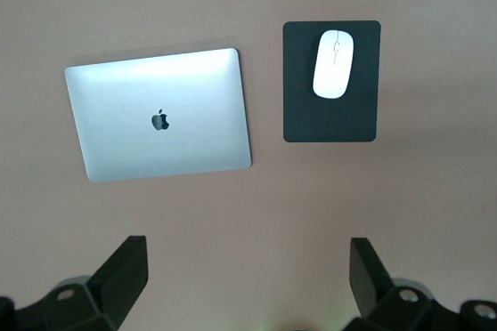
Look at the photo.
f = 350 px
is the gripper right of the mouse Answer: no
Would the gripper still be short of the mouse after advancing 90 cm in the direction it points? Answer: no
